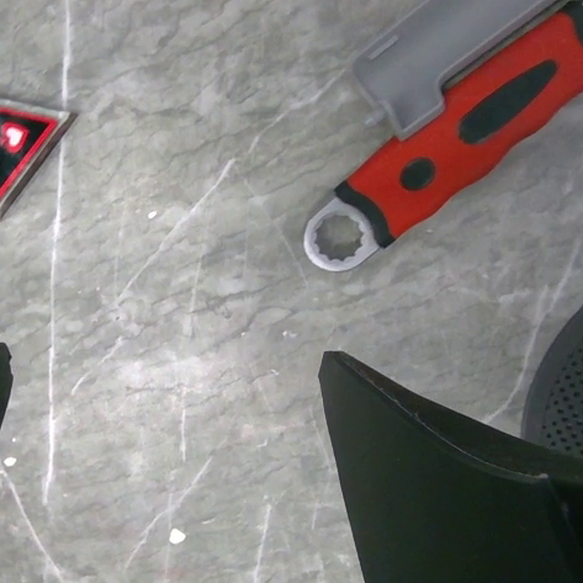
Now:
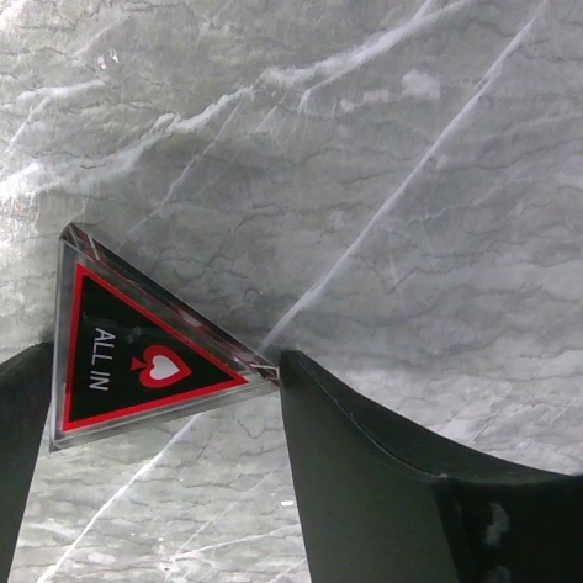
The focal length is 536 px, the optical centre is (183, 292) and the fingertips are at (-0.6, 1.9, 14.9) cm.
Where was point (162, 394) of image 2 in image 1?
[23, 153]
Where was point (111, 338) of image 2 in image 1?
out of view
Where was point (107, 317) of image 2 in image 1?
out of view
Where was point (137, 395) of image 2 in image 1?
[12, 161]
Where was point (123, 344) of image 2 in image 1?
out of view
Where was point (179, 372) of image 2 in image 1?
[23, 134]
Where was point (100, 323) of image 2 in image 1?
out of view
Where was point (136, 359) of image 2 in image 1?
[0, 137]
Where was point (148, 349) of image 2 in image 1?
[2, 128]
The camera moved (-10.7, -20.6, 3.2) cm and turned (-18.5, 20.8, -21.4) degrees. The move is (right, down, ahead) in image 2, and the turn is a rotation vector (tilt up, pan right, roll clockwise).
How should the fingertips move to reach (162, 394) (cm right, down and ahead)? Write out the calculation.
Same point in image 1: (23, 153)
Lens distortion: small
With the camera's turn undone = (23, 153) rotated by (18.5, -20.8, 21.4) degrees = (-148, -229)
Parallax in y = -229 − 394 = -623 px
Pixels from centre = -229 − 292 = -521 px
Depth = (focal length × move down − pixels from centre × move ahead) / parallax = (536 × (-20.6) − (-521) × 3.2) / (-623) = (-11041.6 − (-1667.2)) / (-623) = -9374.4 / (-623) = 15.0 cm
Right of the camera = (x − centre x) × depth / focal length = (162 − 183) × 15.0 / 536 = -0.6 cm
Down from the camera = (y − centre y) × depth / focal length = (394 − 292) × 15.0 / 536 = 2.9 cm
Offset = (right, down, depth) − fingertips = (-0.6, 2.9, 15.0) − (-0.6, 1.9, 14.9) = (0.0, 1.0, 0.1) cm
Between the fingers? yes
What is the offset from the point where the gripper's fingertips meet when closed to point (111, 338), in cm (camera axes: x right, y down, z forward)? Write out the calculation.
Same point in image 1: out of view, so can't triangulate
Estimated depth ≈ 14.0 cm
Right of the camera = (x − centre x) × depth / focal length = (111 − 183) × 14.0 / 536 = -1.9 cm
Down from the camera = (y − centre y) × depth / focal length = (338 − 292) × 14.0 / 536 = 1.2 cm
Offset = (right, down, depth) − fingertips = (-1.9, 1.2, 14.0) − (-0.6, 1.9, 14.9) = (-1.3, -0.7, -0.9) cm
Between the fingers? maybe
